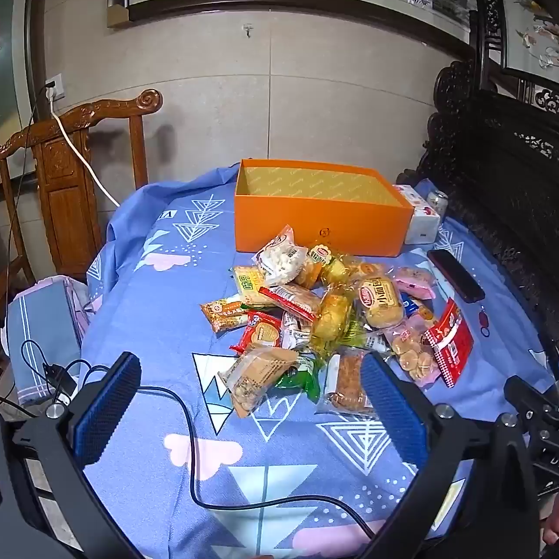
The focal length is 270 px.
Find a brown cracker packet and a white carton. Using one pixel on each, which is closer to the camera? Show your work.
Brown cracker packet: pixel (259, 367), depth: about 27.3 cm
White carton: pixel (424, 224), depth: about 49.3 cm
Compare the depths: 27.3 < 49.3
Closer: brown cracker packet
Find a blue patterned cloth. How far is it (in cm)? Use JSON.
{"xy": [168, 255], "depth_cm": 49.6}
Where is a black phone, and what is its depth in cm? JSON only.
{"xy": [443, 259], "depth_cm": 48.4}
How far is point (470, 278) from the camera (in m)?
0.436
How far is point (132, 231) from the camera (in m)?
0.590
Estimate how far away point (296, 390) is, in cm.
29.9
